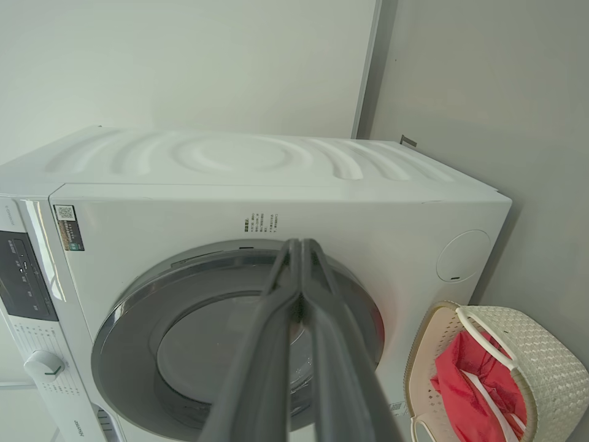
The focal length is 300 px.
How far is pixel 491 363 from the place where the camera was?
1.485ft

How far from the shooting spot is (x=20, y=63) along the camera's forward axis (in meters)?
0.792

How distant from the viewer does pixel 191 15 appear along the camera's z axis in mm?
808

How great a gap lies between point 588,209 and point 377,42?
28.85 inches

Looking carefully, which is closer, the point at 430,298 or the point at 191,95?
the point at 430,298

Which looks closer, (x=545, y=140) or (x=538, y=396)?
(x=538, y=396)

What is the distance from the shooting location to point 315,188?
434 mm

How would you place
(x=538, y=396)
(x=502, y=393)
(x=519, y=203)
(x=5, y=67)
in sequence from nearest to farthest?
(x=538, y=396) < (x=502, y=393) < (x=519, y=203) < (x=5, y=67)

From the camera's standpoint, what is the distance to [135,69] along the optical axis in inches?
33.02

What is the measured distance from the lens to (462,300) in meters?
0.500

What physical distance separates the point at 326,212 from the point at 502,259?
0.353m

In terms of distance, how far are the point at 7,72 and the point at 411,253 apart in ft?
3.654

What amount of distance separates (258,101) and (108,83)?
41.9 centimetres

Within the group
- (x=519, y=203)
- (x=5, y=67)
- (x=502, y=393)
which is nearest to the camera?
(x=502, y=393)

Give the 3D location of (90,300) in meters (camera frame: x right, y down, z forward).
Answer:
(-0.271, 0.105, 0.381)

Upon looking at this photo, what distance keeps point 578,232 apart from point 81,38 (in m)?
1.147

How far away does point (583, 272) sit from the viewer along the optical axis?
0.402 metres

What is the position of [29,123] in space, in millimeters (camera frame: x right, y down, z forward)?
(-769, -285, 852)

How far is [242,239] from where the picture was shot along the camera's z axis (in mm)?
403

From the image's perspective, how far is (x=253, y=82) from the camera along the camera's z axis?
89.7 centimetres

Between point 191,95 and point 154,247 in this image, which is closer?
point 154,247

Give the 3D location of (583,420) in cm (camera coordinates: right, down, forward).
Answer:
(38.9, 26.6, 36.3)

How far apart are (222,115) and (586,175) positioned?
0.851 meters
